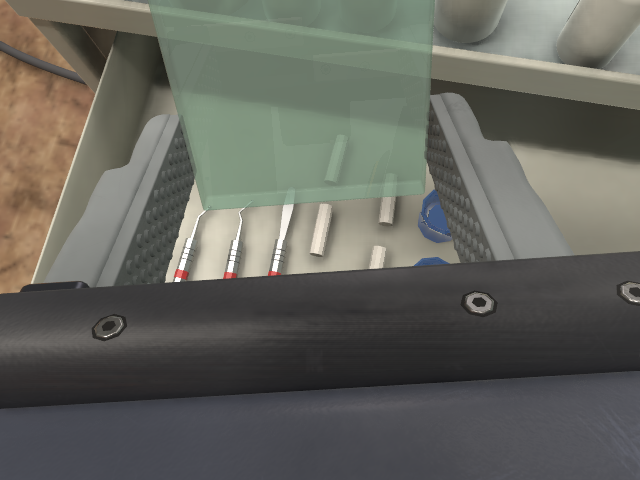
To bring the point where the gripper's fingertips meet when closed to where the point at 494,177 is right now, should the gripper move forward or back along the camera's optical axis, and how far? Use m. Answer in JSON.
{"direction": "back", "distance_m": 0.044}

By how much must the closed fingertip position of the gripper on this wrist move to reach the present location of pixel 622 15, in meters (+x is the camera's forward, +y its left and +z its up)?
(0.098, -0.150, 0.077)

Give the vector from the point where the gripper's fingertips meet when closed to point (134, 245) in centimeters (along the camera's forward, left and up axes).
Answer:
(-4.9, 3.5, -3.3)

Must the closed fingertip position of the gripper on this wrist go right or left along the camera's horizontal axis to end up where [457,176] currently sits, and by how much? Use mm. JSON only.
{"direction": "right", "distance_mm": 35}

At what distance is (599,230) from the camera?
38.8cm

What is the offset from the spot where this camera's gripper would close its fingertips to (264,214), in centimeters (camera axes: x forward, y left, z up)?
(24.4, 3.8, -1.2)

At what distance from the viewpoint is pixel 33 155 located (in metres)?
1.23

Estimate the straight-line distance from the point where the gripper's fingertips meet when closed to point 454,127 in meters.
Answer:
0.04

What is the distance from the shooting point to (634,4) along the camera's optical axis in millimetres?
251

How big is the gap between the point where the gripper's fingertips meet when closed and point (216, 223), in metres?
0.26

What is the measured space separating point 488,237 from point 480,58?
22.2cm

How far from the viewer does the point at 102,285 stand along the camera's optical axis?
10.0 centimetres

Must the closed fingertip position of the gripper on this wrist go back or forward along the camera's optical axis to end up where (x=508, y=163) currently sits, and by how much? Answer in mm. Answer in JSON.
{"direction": "back", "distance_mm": 40}

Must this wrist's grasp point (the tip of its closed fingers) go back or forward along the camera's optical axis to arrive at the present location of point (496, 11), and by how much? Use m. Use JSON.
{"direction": "forward", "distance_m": 0.130}

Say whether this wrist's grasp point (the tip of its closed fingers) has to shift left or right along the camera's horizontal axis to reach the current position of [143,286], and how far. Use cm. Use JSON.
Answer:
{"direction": "left", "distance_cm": 2.2}

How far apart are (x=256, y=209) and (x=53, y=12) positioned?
0.18m

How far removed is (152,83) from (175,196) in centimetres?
32.8

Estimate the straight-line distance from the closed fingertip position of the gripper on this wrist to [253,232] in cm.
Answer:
24.6

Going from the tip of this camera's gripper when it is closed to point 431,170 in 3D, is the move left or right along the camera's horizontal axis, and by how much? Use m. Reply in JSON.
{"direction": "right", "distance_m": 0.036}

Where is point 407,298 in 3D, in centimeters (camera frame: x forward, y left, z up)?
(7.4, -1.2, -0.8)
